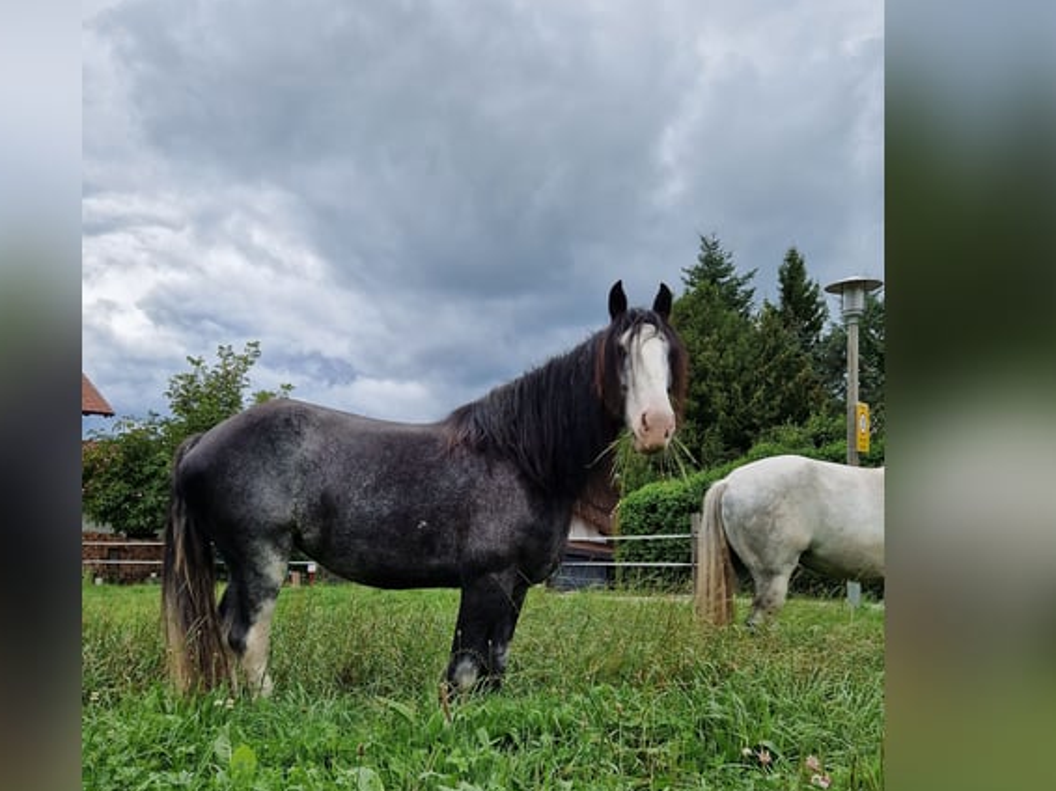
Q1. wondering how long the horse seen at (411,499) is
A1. 262 centimetres

